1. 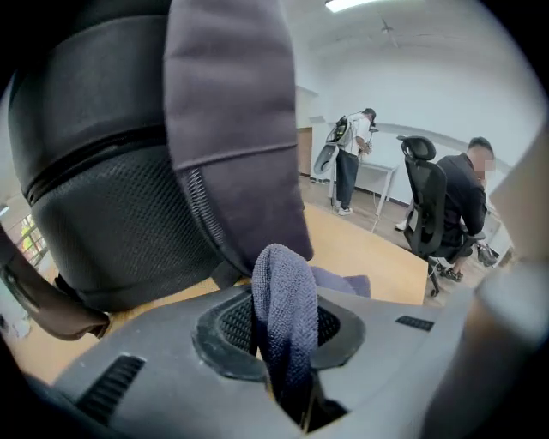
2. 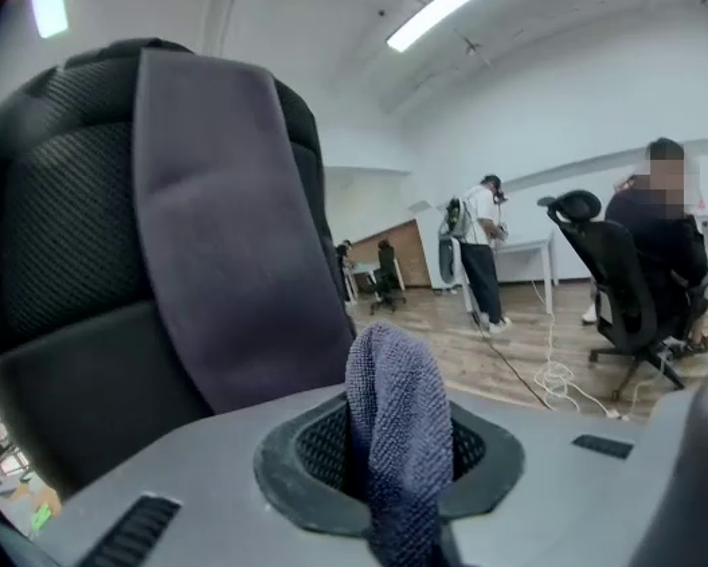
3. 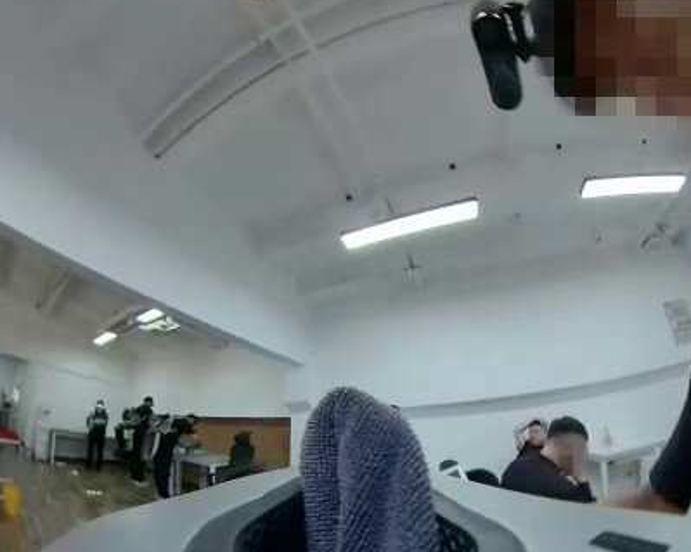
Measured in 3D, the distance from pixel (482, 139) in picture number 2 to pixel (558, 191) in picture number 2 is 3.9 ft.
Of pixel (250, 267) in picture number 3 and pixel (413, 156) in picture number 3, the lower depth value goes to pixel (413, 156) in picture number 3.
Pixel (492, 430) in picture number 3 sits 7.9 ft from the camera.
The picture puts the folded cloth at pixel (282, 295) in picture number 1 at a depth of 0.2 ft.
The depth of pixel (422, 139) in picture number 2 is 8.9 ft.
